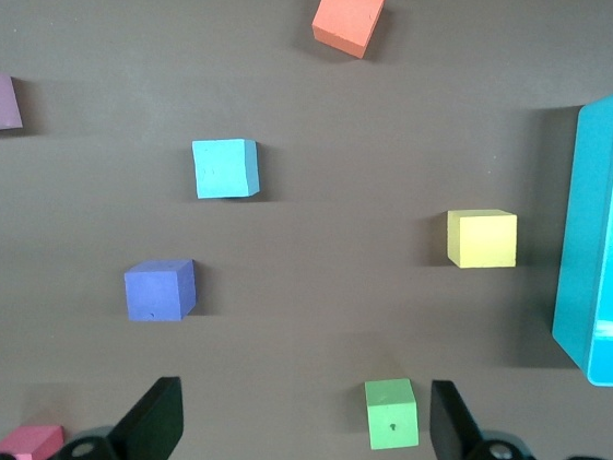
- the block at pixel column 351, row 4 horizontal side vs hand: right
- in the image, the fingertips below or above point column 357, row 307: below
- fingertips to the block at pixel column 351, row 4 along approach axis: 11.8 inches
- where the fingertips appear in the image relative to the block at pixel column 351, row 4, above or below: below
